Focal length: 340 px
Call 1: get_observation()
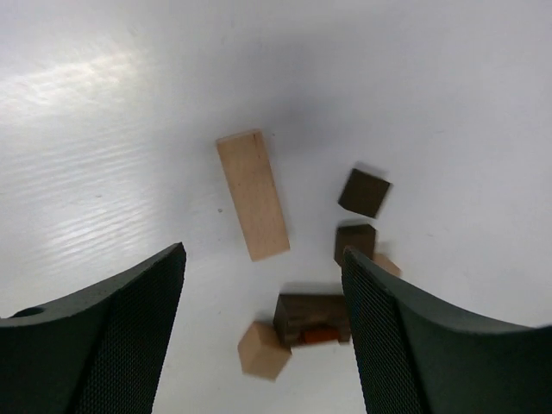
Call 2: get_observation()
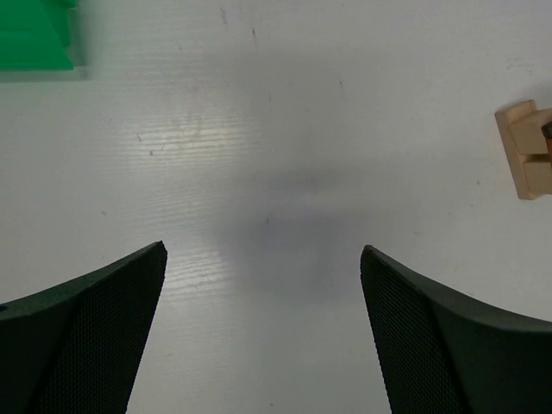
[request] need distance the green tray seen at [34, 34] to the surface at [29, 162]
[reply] 10.6cm
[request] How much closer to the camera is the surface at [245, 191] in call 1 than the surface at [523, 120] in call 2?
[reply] 6.7cm
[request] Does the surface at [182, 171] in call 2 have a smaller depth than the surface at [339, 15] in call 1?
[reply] no
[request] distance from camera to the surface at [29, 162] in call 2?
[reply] 28.0cm
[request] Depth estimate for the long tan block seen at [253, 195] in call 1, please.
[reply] 22.8cm
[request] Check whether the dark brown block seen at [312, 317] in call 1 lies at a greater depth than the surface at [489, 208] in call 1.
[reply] no
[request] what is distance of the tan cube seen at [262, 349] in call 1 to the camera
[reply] 25.8cm
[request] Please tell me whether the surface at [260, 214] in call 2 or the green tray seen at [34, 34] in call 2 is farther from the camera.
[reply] the surface at [260, 214] in call 2
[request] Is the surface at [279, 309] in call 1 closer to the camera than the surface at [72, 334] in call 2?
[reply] no
